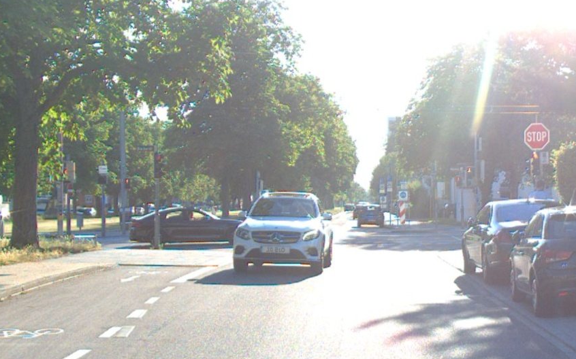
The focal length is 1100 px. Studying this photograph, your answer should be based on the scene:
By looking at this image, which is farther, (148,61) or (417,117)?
(417,117)

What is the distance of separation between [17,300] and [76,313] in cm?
245

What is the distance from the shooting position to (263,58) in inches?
2647

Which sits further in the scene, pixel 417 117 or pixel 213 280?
pixel 417 117

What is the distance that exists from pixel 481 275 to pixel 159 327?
10.4 metres

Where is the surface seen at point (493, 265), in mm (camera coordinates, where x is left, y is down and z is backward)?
(-3851, 1545, -20387)

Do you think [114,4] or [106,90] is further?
[114,4]

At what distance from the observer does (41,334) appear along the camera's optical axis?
43.2 ft

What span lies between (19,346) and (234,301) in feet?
18.1

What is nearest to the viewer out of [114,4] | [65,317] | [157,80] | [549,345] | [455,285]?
[549,345]

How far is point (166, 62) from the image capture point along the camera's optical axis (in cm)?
2961

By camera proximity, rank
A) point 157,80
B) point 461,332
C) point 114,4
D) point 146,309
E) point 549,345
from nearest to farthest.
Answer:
point 549,345 < point 461,332 < point 146,309 < point 157,80 < point 114,4

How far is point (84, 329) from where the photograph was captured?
13.6 m

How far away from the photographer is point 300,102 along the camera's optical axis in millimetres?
75565

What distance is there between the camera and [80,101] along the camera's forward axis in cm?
2934

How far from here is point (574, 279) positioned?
45.3 feet

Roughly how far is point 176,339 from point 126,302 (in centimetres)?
477

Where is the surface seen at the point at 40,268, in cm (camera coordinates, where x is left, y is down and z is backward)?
(513, 178, -2388)

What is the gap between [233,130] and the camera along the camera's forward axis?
65.5 meters

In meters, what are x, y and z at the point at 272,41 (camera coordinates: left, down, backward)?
(0.99, -9.10, -76.60)

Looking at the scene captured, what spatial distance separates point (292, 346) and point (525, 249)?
5259 millimetres

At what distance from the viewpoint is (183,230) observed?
41.4 m

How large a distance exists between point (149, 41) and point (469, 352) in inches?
690
